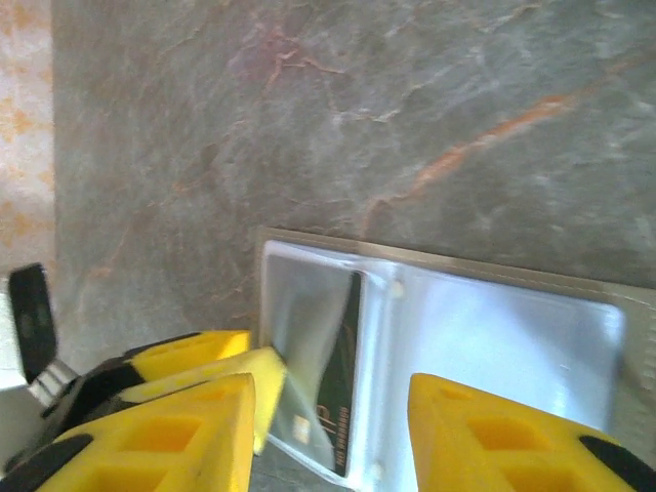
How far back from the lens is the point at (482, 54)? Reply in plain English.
The point at (482, 54) sits 12.9cm from the camera.

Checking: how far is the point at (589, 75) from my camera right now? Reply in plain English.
Looking through the camera, the point at (589, 75) is about 10.9cm away.

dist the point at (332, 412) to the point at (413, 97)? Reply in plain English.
The vector from the point at (332, 412) to the point at (413, 97) has a length of 12.7cm.

